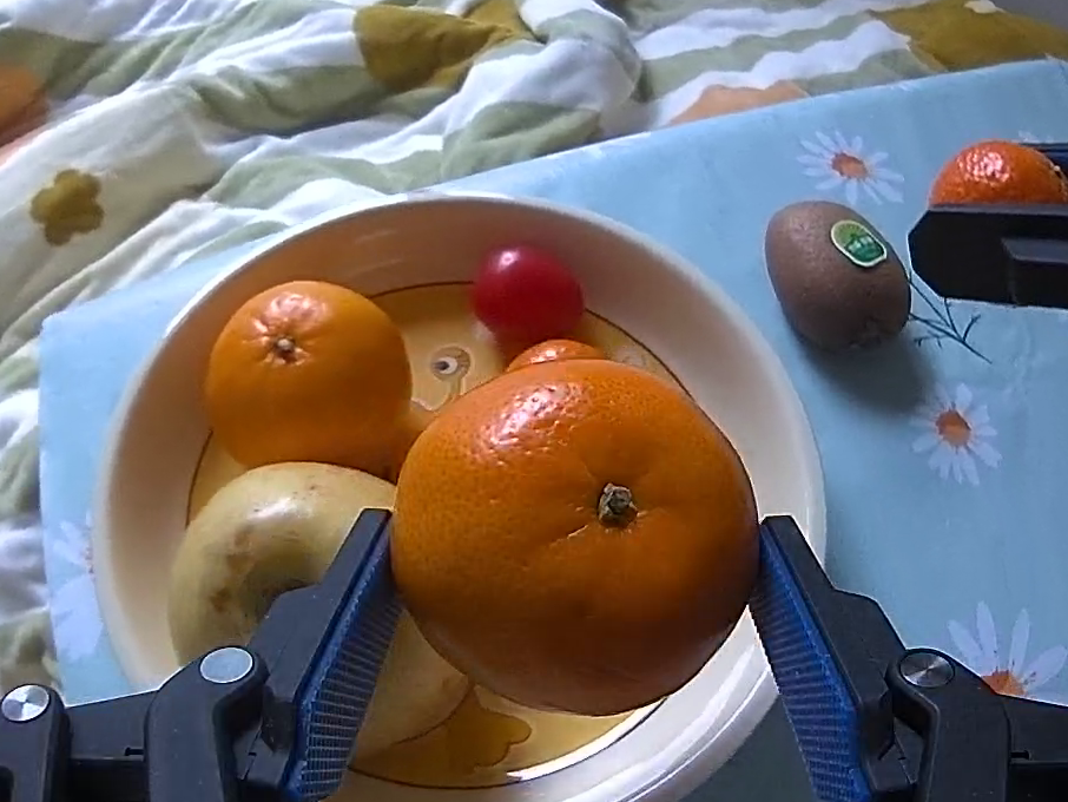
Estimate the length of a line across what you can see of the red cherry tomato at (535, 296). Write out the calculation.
Actual span: about 3.4 cm
Opposite edges: (475, 316), (578, 282)
Span in the image = sqrt((578 - 475)^2 + (316 - 282)^2) = 108 px
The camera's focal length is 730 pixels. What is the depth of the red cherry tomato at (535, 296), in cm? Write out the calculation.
Depth = focal length * actual span / span in the image = 730 * 3.4 / 108 = 23.0 cm
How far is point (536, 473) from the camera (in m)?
0.095
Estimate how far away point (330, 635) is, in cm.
8.2
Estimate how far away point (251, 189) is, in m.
0.529
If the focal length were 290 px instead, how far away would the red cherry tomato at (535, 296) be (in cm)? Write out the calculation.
Depth = focal length * actual span / span in the image = 290 * 3.4 / 108 = 9.1 cm
